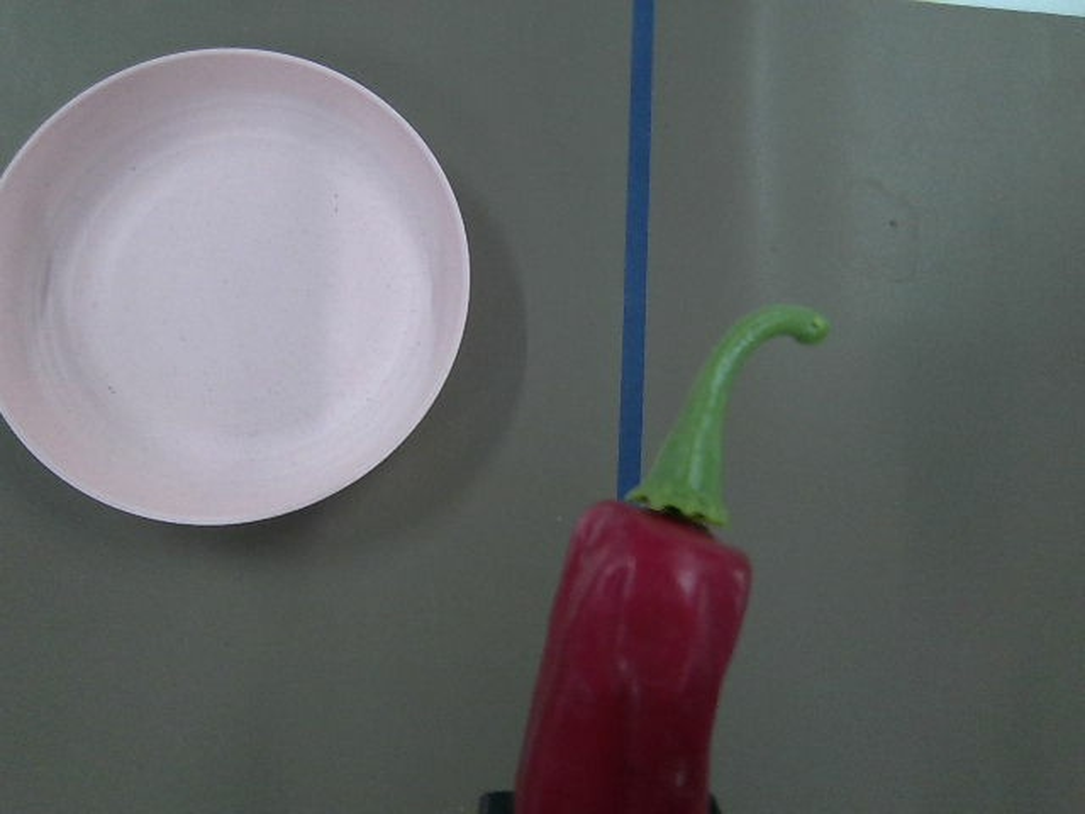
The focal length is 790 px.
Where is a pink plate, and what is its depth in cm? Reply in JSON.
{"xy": [231, 280], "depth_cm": 34.3}
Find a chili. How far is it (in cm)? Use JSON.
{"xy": [636, 660], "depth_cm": 11.9}
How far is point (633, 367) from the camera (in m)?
0.349
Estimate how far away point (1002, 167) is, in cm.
37.2
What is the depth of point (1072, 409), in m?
0.356
